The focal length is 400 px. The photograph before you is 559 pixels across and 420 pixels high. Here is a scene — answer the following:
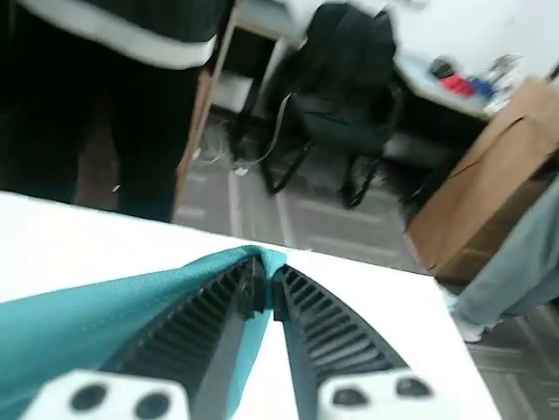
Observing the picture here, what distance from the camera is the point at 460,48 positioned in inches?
84.69

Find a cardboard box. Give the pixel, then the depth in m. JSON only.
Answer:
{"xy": [489, 193], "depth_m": 1.705}

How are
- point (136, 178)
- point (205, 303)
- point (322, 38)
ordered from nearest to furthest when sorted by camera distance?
point (205, 303) → point (136, 178) → point (322, 38)

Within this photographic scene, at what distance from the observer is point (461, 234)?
1.788 m

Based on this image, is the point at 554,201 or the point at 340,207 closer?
the point at 554,201

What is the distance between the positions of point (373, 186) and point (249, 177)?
2.630 feet

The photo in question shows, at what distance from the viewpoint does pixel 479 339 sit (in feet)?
5.689

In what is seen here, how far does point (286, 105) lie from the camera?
77.24 inches

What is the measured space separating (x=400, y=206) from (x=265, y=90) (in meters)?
1.014

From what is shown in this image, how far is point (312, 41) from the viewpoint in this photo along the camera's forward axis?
6.073 ft

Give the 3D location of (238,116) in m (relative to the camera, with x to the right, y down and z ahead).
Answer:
(-0.201, -0.491, 2.230)

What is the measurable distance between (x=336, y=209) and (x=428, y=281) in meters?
1.434

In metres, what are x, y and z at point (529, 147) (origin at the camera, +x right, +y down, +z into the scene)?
(1.007, -0.223, 1.570)

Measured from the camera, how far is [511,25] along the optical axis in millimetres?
2090

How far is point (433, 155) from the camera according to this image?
2.426 metres

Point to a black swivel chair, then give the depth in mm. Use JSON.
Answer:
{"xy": [345, 97], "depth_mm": 2016}

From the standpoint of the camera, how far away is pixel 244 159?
209.1cm

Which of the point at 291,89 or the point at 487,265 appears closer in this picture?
the point at 487,265

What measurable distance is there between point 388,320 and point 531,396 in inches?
59.80
